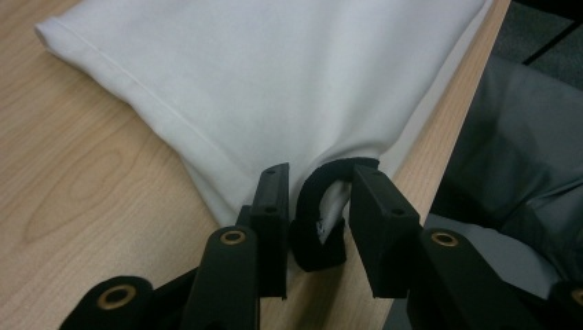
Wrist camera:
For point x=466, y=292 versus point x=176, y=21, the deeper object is point x=176, y=21.
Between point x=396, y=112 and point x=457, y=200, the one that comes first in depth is point x=396, y=112.
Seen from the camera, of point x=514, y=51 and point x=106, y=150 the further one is point x=514, y=51.
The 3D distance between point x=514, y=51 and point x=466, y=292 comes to 126.5 cm.
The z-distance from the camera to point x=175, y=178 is 12.3 cm.
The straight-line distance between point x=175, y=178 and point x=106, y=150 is 3.4 cm.
